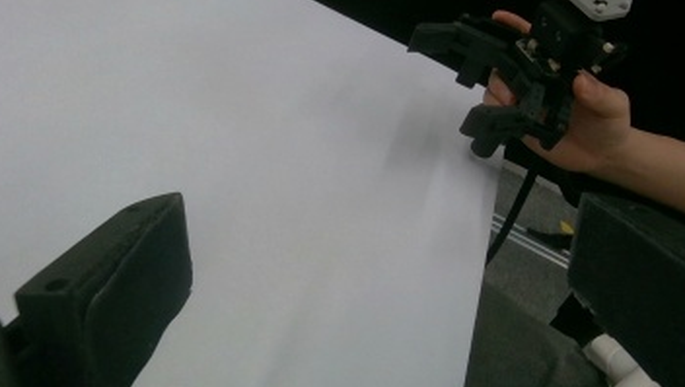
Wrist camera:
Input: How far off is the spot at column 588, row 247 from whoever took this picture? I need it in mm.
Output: 87
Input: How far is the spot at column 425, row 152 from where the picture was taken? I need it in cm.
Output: 41
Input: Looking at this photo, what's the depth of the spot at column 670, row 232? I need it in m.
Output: 0.08
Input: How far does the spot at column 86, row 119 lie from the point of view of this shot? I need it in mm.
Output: 303
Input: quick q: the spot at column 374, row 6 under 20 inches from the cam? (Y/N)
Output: N.
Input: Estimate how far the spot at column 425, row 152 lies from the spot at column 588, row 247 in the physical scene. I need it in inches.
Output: 13
